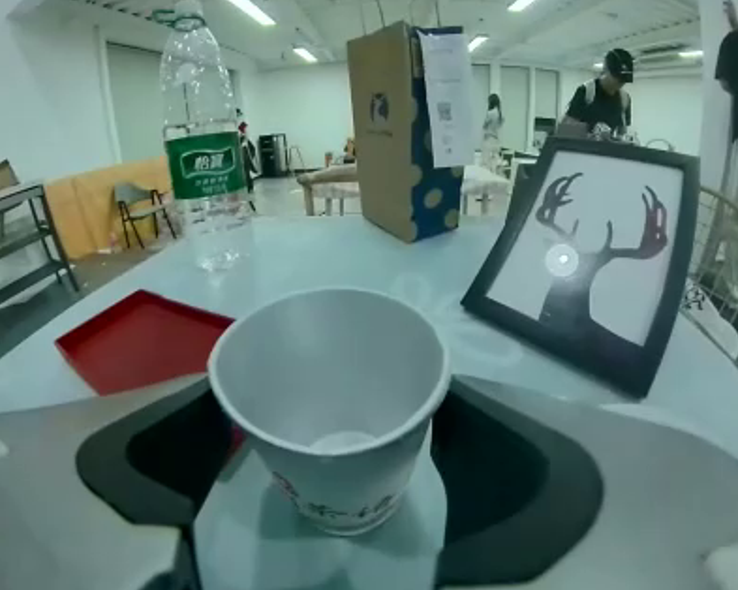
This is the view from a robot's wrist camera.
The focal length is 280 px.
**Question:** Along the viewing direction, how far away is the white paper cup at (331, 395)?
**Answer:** The white paper cup at (331, 395) sits about 4.6 inches away.

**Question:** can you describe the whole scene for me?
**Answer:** it's a bright indoor room with white walls and ceiling lights, seen from just behind a gripper at a pale table. on the table are a paper cup, a clear bottle with a green label, a red tray, a tall box and a dark frame with a deer silhouette. further back there are chairs, some furniture and a few people, including one in a black cap.

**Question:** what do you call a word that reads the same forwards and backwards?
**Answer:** it's called a palindrome.

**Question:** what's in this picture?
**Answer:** a gripper is around a paper cup on a pale table, with a plastic bottle, a red tray, a cardboard box and a framed deer picture nearby.

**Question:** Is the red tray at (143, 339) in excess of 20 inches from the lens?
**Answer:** nope

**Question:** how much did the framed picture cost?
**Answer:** i can't tell its price from a photo.

